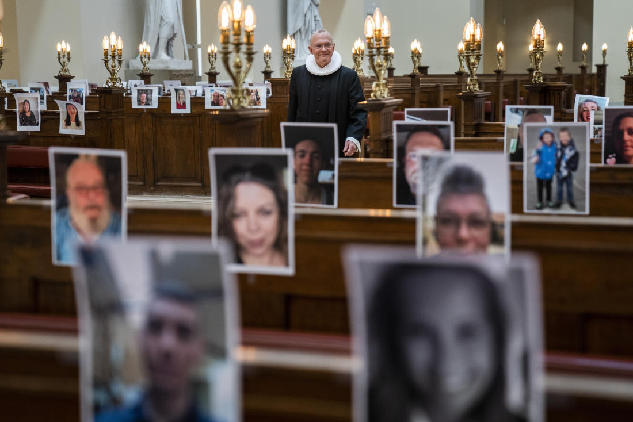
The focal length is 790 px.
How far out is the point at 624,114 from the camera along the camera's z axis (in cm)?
439

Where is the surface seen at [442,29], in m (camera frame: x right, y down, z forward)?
(3.25, -4.71, 20.44)

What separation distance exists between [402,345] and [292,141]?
2414 millimetres

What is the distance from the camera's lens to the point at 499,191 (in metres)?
2.09

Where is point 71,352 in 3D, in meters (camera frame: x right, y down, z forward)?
(-0.52, 0.30, 1.67)

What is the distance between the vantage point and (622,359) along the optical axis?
206 cm

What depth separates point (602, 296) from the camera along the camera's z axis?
2.37m

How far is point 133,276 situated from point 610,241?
1621mm

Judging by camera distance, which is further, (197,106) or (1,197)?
(197,106)

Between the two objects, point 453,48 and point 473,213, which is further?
point 453,48

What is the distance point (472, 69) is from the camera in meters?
7.09

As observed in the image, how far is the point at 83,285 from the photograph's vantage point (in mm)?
1363

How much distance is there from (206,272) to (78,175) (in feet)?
4.74

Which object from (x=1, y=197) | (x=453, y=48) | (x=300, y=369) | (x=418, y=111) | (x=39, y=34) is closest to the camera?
(x=300, y=369)

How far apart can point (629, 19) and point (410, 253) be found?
1805 centimetres

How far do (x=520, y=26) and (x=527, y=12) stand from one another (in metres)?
0.50

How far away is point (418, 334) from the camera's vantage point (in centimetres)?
122

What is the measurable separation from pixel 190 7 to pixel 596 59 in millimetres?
10235

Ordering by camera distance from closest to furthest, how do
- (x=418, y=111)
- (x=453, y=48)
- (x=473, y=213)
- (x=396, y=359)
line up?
(x=396, y=359) → (x=473, y=213) → (x=418, y=111) → (x=453, y=48)

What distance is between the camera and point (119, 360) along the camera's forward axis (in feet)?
4.35

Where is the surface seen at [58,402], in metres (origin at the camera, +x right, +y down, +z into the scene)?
(-0.59, 0.43, 1.79)

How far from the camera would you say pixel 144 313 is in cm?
130
